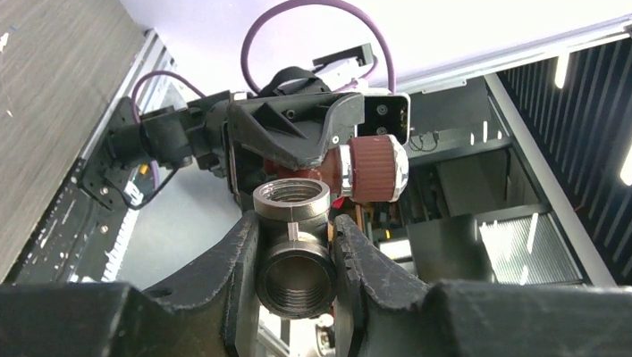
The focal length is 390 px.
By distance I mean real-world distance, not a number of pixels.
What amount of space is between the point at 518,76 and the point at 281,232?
502.0 cm

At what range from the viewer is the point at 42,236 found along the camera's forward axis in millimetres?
439

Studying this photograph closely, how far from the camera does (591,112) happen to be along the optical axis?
3.34 m

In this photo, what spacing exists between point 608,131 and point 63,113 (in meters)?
3.77

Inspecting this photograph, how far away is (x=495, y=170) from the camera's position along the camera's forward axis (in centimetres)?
468.0

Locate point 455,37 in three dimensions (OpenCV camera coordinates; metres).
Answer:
(0.284, -0.289, 0.794)

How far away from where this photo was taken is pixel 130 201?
0.59 meters

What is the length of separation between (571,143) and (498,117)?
3.358 feet

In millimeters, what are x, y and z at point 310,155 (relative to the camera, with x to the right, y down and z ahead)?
(-3, -11, 191)

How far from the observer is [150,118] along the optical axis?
524 millimetres

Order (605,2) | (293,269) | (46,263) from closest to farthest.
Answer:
(293,269) → (46,263) → (605,2)

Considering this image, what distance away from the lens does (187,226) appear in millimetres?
737

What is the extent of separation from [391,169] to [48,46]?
0.54 metres

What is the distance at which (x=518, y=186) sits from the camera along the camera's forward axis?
4.43 metres

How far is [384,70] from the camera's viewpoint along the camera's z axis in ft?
2.72

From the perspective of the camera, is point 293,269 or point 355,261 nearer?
point 355,261

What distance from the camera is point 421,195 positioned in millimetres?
4865

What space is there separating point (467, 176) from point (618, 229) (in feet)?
5.64

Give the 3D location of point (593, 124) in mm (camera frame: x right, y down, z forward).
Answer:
(2361, -461, 3356)

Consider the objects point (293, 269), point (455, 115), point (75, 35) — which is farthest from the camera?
point (455, 115)

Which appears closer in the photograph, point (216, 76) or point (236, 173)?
point (236, 173)

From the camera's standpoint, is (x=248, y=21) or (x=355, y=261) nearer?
(x=355, y=261)

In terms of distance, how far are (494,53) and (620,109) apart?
2.85 meters
